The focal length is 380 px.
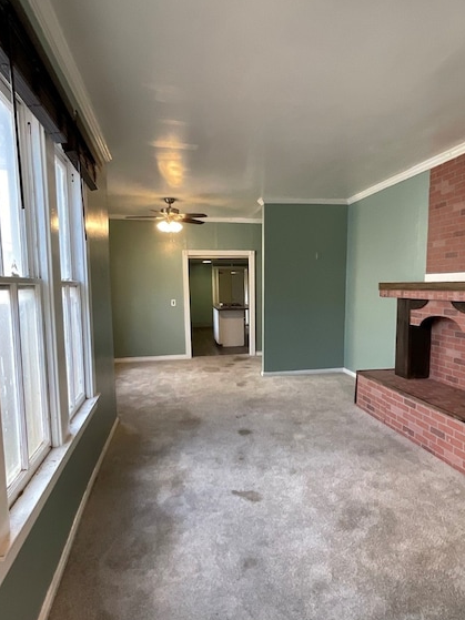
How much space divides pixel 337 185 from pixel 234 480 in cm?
371

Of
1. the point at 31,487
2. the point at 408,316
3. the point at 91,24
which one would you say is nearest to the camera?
the point at 31,487

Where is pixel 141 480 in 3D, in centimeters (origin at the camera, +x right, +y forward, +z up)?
(-62, 267, -121)

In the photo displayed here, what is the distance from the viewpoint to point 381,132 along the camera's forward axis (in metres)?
3.02

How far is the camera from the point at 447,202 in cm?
349

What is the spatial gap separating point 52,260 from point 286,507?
1.92 metres

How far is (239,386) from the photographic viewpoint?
5.10 meters

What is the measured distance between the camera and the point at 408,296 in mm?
3510

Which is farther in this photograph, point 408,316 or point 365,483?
point 408,316

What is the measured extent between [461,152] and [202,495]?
140 inches

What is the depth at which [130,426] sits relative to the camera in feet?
12.4

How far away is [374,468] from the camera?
2.68m

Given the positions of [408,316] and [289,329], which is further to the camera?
[289,329]

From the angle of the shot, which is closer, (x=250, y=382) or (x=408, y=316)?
(x=408, y=316)

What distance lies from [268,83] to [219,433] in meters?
2.80

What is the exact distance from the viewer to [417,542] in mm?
1868

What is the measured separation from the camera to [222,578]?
5.64ft

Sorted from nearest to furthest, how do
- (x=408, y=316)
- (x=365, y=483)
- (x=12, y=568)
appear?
(x=12, y=568) < (x=365, y=483) < (x=408, y=316)

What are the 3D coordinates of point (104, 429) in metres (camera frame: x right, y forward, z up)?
(-1.03, 3.17, -0.99)

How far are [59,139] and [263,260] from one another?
359cm

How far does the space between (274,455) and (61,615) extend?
1.77 metres

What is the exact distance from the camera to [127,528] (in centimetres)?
214

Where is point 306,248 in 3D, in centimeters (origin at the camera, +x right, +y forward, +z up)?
(111, 544, 87)
